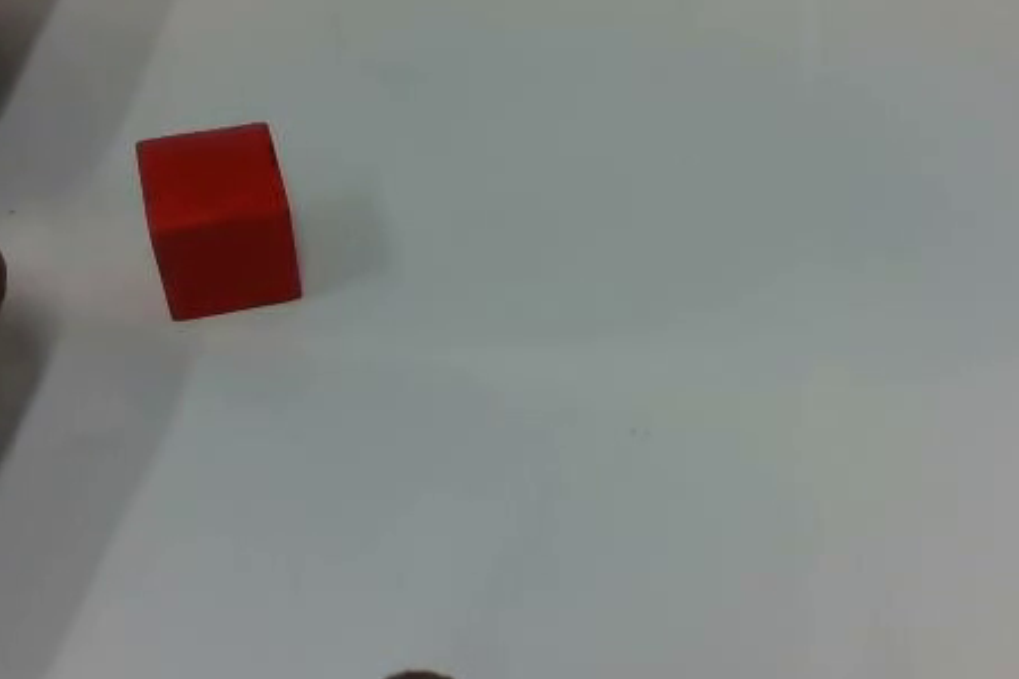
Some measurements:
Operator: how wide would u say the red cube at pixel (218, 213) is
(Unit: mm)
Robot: Looks like 47 millimeters.
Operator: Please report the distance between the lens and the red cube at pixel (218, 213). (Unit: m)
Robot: 0.486 meters or so.
